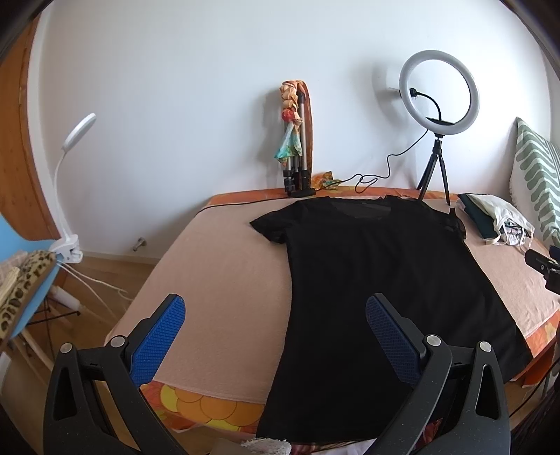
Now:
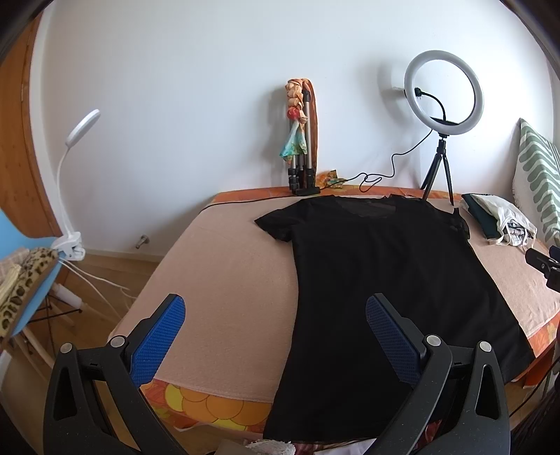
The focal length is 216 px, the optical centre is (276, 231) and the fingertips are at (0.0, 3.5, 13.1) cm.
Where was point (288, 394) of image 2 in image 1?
[280, 396]
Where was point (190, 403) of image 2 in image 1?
[184, 403]
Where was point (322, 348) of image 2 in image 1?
[315, 350]
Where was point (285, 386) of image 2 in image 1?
[277, 388]
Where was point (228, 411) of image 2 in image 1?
[221, 412]
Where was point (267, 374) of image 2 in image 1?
[259, 376]
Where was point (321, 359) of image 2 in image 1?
[313, 362]
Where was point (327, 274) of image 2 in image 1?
[320, 276]
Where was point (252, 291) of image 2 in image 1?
[246, 294]
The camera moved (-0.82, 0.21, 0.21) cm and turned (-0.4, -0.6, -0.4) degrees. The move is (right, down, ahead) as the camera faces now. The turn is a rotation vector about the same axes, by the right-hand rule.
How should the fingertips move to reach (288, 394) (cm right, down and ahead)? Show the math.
In image 1: (280, 396)
Lens distortion: too large to triangulate
Estimated depth ≈ 18.3 cm
Right of the camera ≈ 1.3 cm
Down from the camera ≈ 17.5 cm
Offset = (right, down, depth) - fingertips = (1.3, 17.5, 18.3) - (0.0, 3.5, 13.1) = (1.3, 14.0, 5.2) cm
Is that point where the fingertips would close? no
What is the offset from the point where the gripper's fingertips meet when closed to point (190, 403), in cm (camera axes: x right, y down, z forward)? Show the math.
In image 1: (184, 403)
Lens distortion: too large to triangulate
Estimated depth ≈ 18.1 cm
Right of the camera ≈ -10.3 cm
Down from the camera ≈ 20.5 cm
Offset = (right, down, depth) - fingertips = (-10.3, 20.5, 18.1) - (0.0, 3.5, 13.1) = (-10.3, 17.0, 5.0) cm
Is that point where the fingertips would close? no
